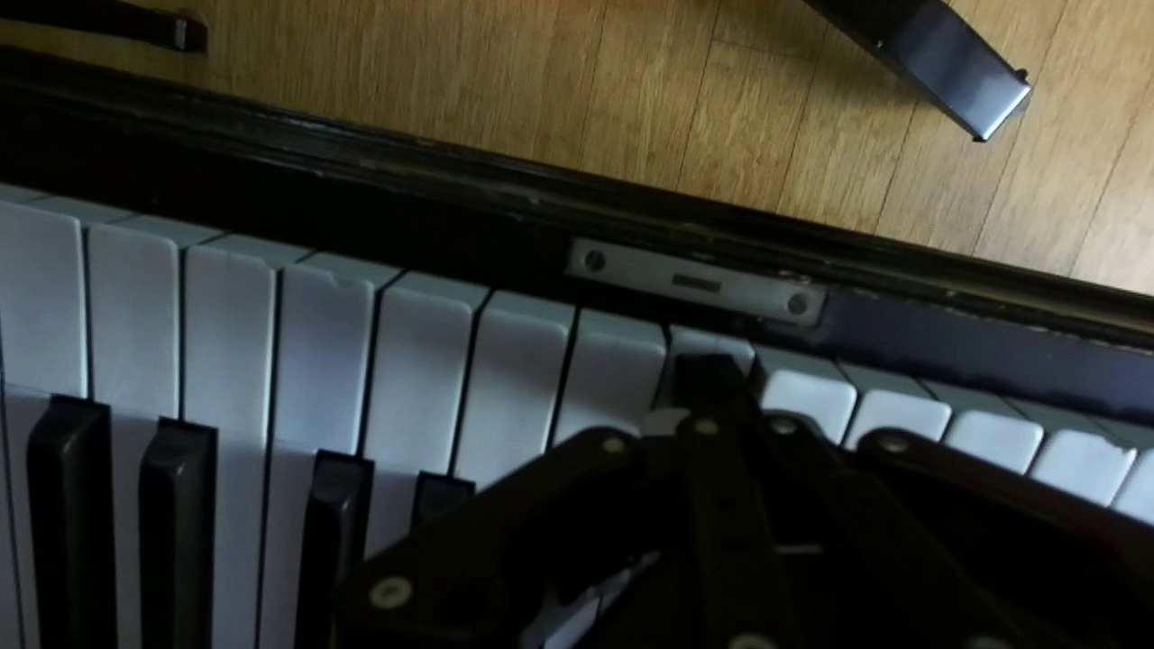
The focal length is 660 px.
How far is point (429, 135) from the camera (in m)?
0.851
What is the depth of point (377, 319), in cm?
15.9
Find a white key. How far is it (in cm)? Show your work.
Location: (430, 305)
Edge pixels: (369, 408), (456, 427)
Size in pixels = √((456 − 369)² + (427 − 408)²) = 89 px
True size ≈ 2.2 cm
Depth = focal length × true size ÷ size in pixels = 660 × 2.2 ÷ 89 = 16.3 cm
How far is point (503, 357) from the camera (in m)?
0.161
